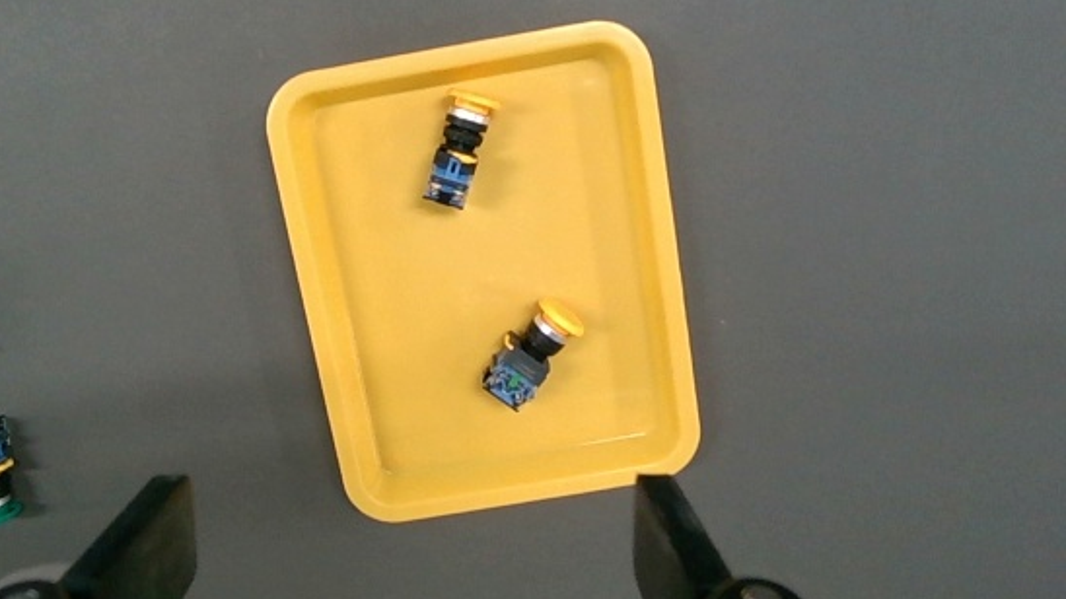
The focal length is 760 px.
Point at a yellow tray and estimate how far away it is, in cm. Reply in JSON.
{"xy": [415, 286], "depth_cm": 56.0}
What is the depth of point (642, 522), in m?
0.142
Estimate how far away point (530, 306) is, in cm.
56.1
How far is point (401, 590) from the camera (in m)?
0.602
